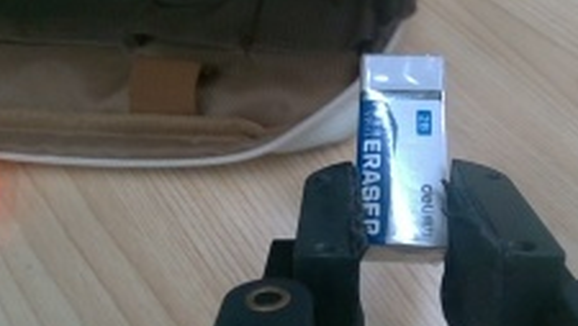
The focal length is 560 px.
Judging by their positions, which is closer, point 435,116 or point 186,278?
point 435,116

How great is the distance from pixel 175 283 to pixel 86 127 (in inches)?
2.76

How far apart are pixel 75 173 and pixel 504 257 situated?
0.550ft

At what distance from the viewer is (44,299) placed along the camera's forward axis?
7.10 inches

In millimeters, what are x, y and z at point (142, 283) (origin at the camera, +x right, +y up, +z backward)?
(-44, -37, -176)

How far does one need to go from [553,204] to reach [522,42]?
0.215ft

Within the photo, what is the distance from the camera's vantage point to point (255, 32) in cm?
21.2

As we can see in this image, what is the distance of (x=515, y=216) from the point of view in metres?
0.08

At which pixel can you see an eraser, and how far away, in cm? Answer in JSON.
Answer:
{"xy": [404, 160], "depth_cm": 9.3}

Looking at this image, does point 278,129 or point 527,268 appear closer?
point 527,268

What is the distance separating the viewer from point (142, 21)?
0.23m

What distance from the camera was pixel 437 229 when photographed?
9.0 cm

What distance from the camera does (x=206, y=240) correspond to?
180 mm

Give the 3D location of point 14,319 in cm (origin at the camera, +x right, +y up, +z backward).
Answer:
(-8.3, -4.8, -17.9)

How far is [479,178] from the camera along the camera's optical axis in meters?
0.09

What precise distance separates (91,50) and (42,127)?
3.7cm

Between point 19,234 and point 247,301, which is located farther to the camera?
point 19,234

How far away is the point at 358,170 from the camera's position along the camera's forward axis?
0.09 metres
